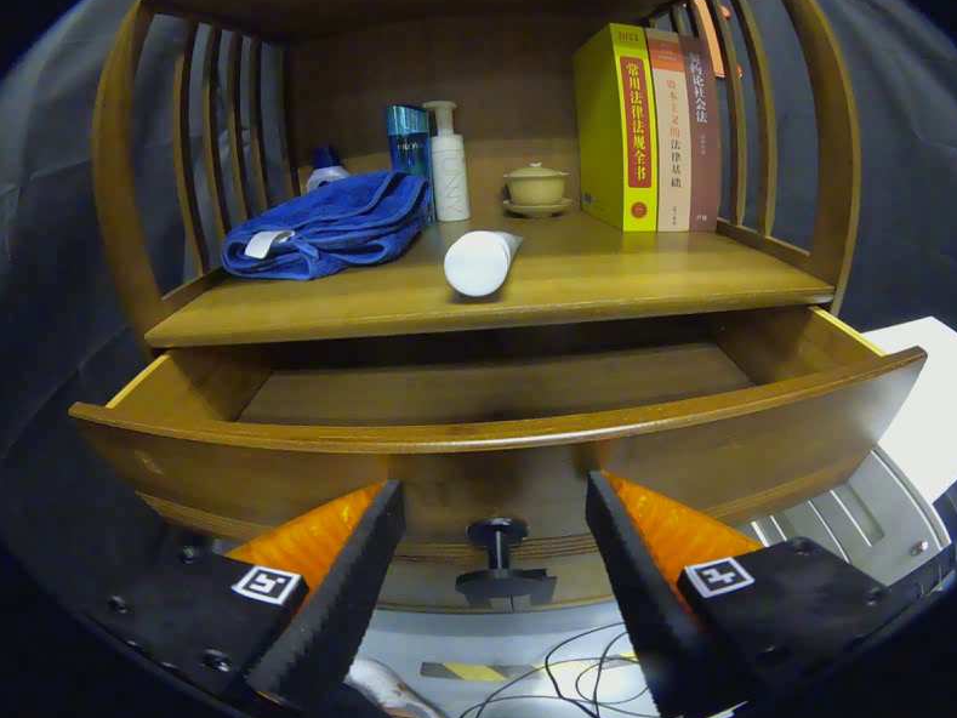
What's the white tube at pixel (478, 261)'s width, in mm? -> ~38 millimetres
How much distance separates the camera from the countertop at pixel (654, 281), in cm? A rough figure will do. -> ~25 centimetres
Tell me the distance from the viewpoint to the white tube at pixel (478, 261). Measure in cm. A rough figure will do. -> ~22 centimetres
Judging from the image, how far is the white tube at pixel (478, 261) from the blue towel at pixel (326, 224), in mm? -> ~162 millimetres
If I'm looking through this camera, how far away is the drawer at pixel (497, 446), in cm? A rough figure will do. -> ~13 centimetres
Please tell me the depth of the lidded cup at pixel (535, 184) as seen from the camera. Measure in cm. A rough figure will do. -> ~44 centimetres
